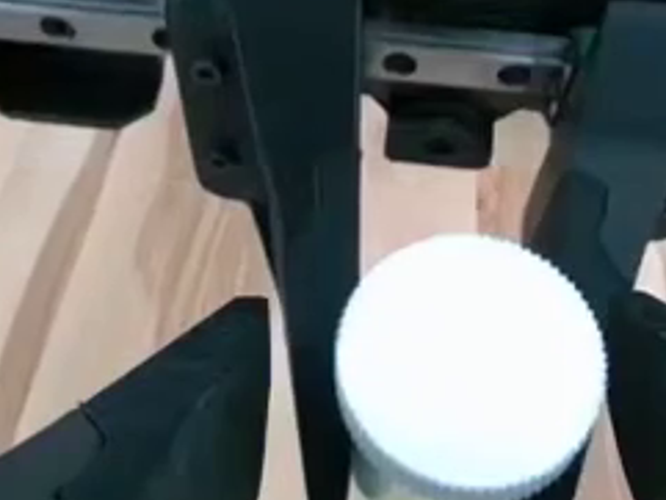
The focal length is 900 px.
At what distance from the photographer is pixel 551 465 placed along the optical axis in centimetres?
8.5

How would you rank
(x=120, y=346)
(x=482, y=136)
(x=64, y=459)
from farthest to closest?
1. (x=120, y=346)
2. (x=482, y=136)
3. (x=64, y=459)

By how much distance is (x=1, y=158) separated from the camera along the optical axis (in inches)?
16.66

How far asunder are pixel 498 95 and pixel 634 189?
41mm

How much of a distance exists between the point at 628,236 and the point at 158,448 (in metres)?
0.081

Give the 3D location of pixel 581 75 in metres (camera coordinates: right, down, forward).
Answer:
(0.037, -0.026, 0.132)

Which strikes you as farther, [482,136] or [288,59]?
[482,136]

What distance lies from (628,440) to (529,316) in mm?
21

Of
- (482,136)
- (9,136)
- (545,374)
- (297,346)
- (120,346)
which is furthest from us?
(9,136)

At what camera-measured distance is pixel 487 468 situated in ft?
0.279

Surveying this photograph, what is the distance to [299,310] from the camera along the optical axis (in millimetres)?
121

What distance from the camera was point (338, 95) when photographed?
129mm

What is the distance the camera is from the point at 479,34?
0.497 feet

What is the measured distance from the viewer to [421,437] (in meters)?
0.086

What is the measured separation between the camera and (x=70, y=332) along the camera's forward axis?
38.1 cm

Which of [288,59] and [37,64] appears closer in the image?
[288,59]

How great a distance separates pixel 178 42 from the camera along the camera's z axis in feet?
0.447

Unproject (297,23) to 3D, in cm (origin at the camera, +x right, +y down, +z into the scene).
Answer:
(-0.5, -3.3, 12.8)

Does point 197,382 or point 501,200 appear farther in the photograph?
point 501,200

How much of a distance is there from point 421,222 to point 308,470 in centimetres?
31.6

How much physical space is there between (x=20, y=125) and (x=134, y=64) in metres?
0.277

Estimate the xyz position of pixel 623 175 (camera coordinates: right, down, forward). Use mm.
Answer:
(42, -11, 128)
